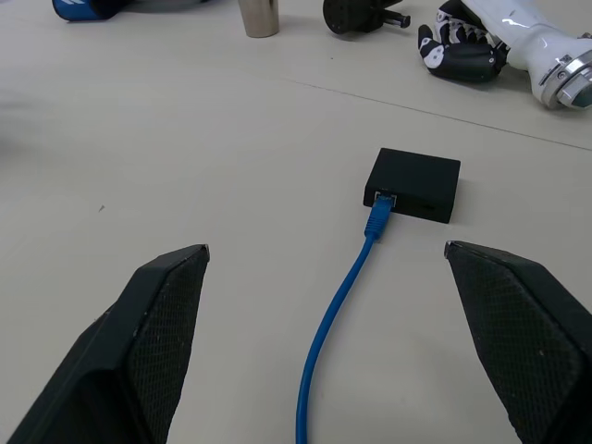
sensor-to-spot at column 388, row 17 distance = 0.43 m
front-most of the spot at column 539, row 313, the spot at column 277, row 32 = the spot at column 539, row 313
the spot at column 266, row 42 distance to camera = 0.45 m
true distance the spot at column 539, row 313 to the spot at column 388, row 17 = 0.45 m
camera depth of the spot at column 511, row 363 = 0.07 m
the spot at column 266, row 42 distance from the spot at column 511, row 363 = 0.46 m
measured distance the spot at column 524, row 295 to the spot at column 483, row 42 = 0.36 m
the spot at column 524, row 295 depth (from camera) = 0.07 m
